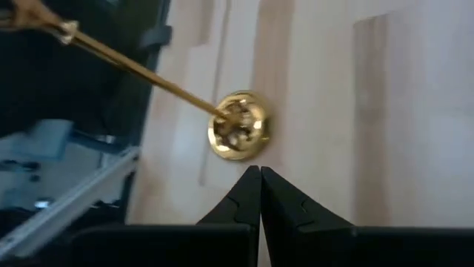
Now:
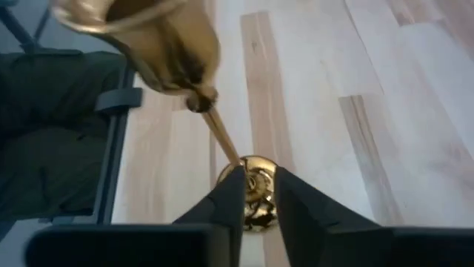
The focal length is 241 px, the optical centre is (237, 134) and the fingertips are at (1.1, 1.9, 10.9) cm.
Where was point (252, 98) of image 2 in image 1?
[259, 29]
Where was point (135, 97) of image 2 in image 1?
[165, 36]
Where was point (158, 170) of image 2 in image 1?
[174, 101]
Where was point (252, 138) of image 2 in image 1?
[250, 72]
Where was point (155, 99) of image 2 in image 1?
[180, 36]
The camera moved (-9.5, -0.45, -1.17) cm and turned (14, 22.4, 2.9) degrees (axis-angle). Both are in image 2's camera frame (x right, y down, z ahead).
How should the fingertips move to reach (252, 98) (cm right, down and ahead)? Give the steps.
Same point in image 1: (259, 29)
Lens distortion: small
With the camera's turn undone = (259, 29) rotated by (-14, -22.4, -2.9) degrees = (160, 93)
Disparity in x = 160 - 252 = -92 px
Pixels from centre = 160 - 237 = -77 px
Depth = (focal length * move right - pixels from centre * move ahead) / disparity = (241 * (-9.5) - (-77) * (-1.17)) / (-92) = (-2289.5 - 90.09) / (-92) = -2379.59 / (-92) = 25.9 cm
Right of the camera = (x - centre x) * depth / focal length = (252 - 237) * 25.9 / 241 = 1.6 cm
Down from the camera = (y - centre y) * depth / focal length = (98 - 134) * 25.9 / 241 = -3.9 cm
Offset = (right, down, depth) - fingertips = (1.6, -3.9, 25.9) - (1.1, 1.9, 10.9) = (0.5, -5.8, 15.0) cm
Would the fingertips close on that exact spot? no
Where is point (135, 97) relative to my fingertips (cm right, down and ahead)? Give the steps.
Same point in image 1: (165, 36)
Lens distortion: small
With the camera's turn undone = (165, 36) rotated by (-14, -22.4, -2.9) degrees = (48, 93)
Disparity in x = 48 - 135 = -87 px
Pixels from centre = 48 - 237 = -189 px
Depth = (focal length * move right - pixels from centre * move ahead) / disparity = (241 * (-9.5) - (-189) * (-1.17)) / (-87) = (-2289.5 - 221.13) / (-87) = -2510.63 / (-87) = 28.9 cm
Right of the camera = (x - centre x) * depth / focal length = (135 - 237) * 28.9 / 241 = -12.2 cm
Down from the camera = (y - centre y) * depth / focal length = (97 - 134) * 28.9 / 241 = -4.4 cm
Offset = (right, down, depth) - fingertips = (-12.2, -4.4, 28.9) - (1.1, 1.9, 10.9) = (-13.3, -6.3, 18.0) cm
Would the fingertips close on that exact spot? no
